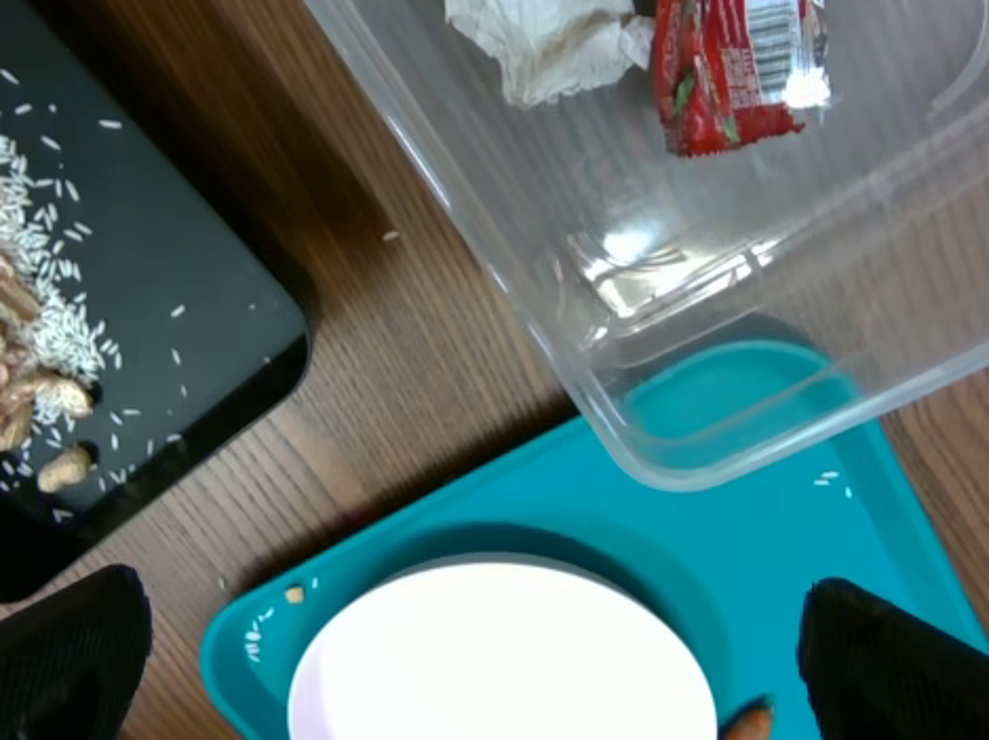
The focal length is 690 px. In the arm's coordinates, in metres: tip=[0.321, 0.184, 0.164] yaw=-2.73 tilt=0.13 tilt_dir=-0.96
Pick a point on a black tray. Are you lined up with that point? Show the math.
Black tray: pixel (163, 258)
Going straight down, the gripper lands at: (486, 302)
Offset right in the picture ≈ -0.120 m
Offset up in the picture ≈ 0.016 m
Picture right, in the arm's axes = (cos(yaw), sin(yaw)) = (cos(-2.73), sin(-2.73)) = (-0.916, -0.400)
Picture up, in the arm's axes = (-sin(yaw), cos(yaw)) = (0.400, -0.916)
Move = offset right * picture right + offset up * picture up = -0.120 * (-0.916, -0.400) + 0.016 * (0.400, -0.916) = (0.116, 0.033) m
Target = tip + move = (0.321, 0.184) + (0.116, 0.033) = (0.437, 0.217) m
Length of the move = sqrt(0.116^2 + 0.033^2) = 0.121 m
Lined up (within 0.02 m)? 0.121 >= 0.02, so no
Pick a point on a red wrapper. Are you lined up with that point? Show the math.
Red wrapper: pixel (739, 47)
Going straight down, the gripper lands at: (486, 302)
Offset right in the picture ≈ 0.073 m
Offset up in the picture ≈ 0.086 m
Picture right, in the arm's axes = (cos(yaw), sin(yaw)) = (cos(-2.73), sin(-2.73)) = (-0.916, -0.400)
Picture up, in the arm's axes = (-sin(yaw), cos(yaw)) = (0.400, -0.916)
Move = offset right * picture right + offset up * picture up = 0.073 * (-0.916, -0.400) + 0.086 * (0.400, -0.916) = (-0.032, -0.108) m
Target = tip + move = (0.321, 0.184) + (-0.032, -0.108) = (0.289, 0.076) m
Length of the move = sqrt((-0.032)^2 + (-0.108)^2) = 0.113 m
Lined up (within 0.02 m)? 0.113 >= 0.02, so no
